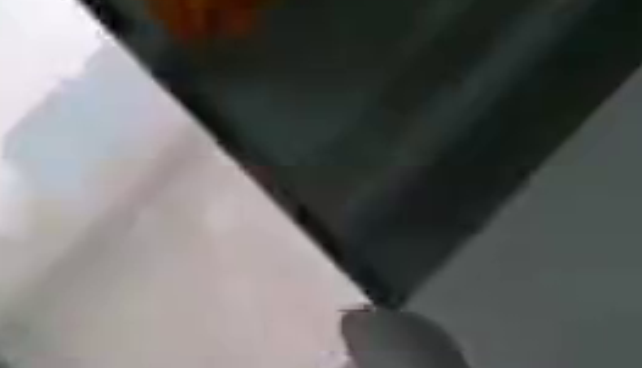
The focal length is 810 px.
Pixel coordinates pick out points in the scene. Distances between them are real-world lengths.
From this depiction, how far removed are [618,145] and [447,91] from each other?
2.226 ft

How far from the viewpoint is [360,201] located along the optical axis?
3.761 feet

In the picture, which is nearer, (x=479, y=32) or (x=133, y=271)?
(x=479, y=32)

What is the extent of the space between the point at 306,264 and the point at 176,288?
0.897ft

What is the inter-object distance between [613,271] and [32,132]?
1393 mm

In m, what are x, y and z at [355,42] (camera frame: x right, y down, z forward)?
(0.067, -0.254, 1.501)

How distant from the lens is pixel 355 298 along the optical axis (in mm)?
1766

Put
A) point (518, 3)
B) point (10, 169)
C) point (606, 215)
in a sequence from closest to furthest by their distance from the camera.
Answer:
point (606, 215), point (518, 3), point (10, 169)

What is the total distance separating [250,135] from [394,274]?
0.375 m

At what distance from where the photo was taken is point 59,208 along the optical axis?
5.457 feet

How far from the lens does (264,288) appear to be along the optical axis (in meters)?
1.739

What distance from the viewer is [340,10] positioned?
4.887 feet

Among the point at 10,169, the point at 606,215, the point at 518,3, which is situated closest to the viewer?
the point at 606,215

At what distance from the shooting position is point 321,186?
1332 millimetres

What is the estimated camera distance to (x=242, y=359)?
1.759 metres

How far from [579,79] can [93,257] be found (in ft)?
3.394

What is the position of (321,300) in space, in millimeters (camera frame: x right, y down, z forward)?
(4, 258, 1758)

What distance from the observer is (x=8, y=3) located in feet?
5.220

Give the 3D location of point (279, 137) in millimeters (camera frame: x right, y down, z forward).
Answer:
(-70, -81, 1495)

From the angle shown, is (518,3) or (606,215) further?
(518,3)

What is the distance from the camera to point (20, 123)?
162.8 centimetres

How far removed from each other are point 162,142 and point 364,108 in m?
0.428
